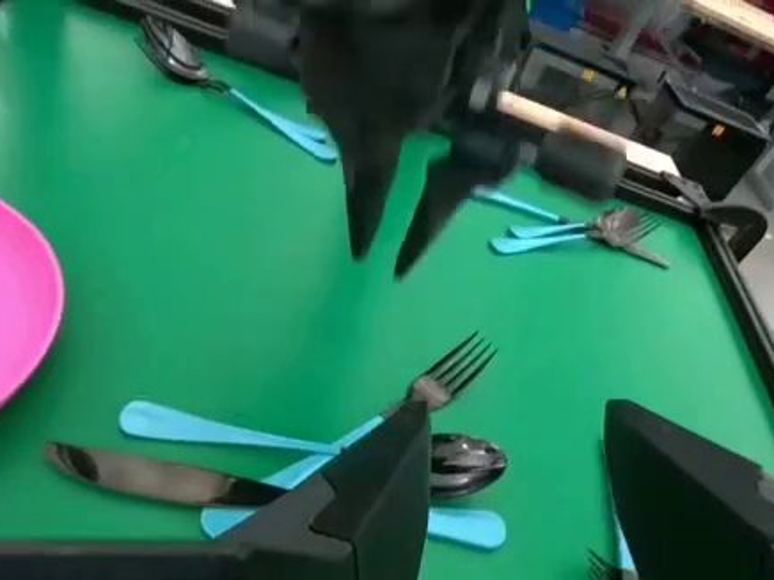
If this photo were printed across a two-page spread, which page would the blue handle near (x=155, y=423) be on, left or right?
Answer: left
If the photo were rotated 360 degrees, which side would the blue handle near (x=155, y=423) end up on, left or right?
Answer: left
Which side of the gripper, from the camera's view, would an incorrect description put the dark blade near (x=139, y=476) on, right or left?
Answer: right
